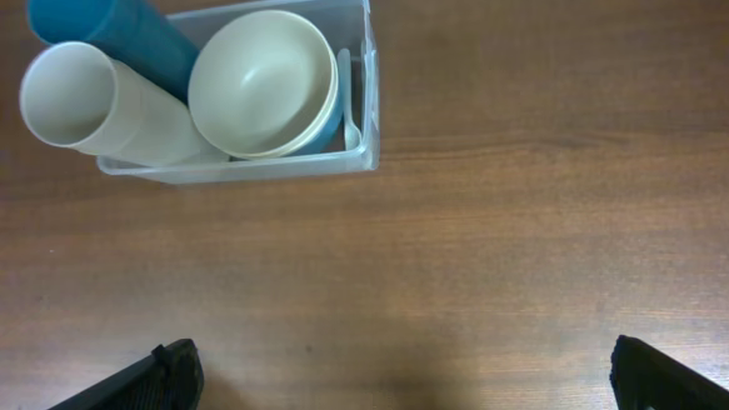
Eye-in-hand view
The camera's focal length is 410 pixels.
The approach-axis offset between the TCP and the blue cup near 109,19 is thirty-two centimetres.
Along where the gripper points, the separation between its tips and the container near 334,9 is forty-two centimetres.
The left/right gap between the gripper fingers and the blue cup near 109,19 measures twenty-five centimetres to the left.
